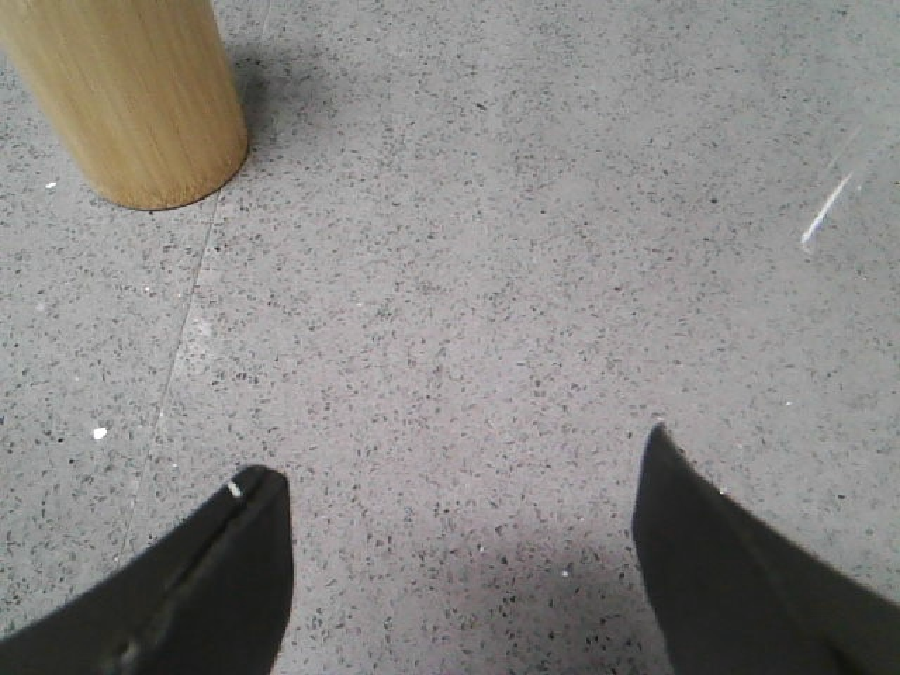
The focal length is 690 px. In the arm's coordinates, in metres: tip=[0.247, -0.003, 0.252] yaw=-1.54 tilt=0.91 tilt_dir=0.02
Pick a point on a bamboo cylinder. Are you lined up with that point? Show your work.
Bamboo cylinder: pixel (130, 76)
Spot straight below the gripper: (462, 635)
Gap right in the picture ≈ -0.119 m
Gap up in the picture ≈ 0.183 m
Picture right, in the arm's axes = (cos(yaw), sin(yaw)) = (cos(-1.54), sin(-1.54)) = (0.031, -1.000)
Picture up, in the arm's axes = (-sin(yaw), cos(yaw)) = (1.000, 0.031)
Move = gap right · picture right + gap up · picture up = -0.119 · (0.031, -1.000) + 0.183 · (1.000, 0.031) = (0.179, 0.125) m
Goal = tip + move = (0.247, -0.003) + (0.179, 0.125) = (0.426, 0.122) m
Distance to move = √(0.179² + 0.125²) = 0.218 m
Lined up (within 0.02 m)? 0.218 ≥ 0.02, so no
